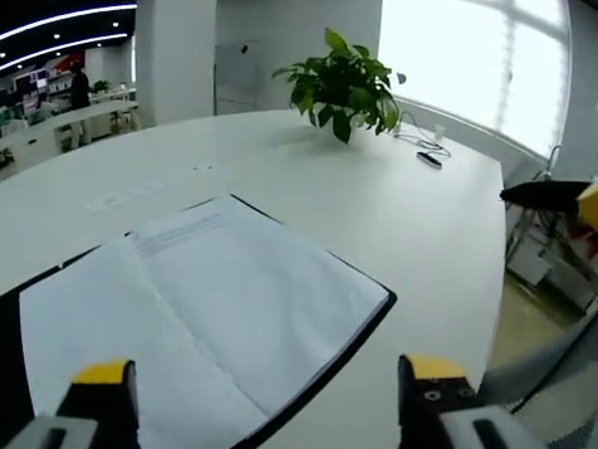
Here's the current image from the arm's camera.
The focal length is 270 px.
The camera is separated from point (444,152) by 108.4 centimetres.
Looking at point (253,102) and point (275,342), the one further back is point (253,102).
In this photo, of point (73,133) and point (157,152), the one closer to the camera is point (157,152).
The distance between the camera and point (219,117) comes out to 108.7 centimetres.
Point (464,294) is at a depth of 30.4 centimetres.
Measured in 3D, the distance from point (219,117) to point (157,152) is 53.7 centimetres.
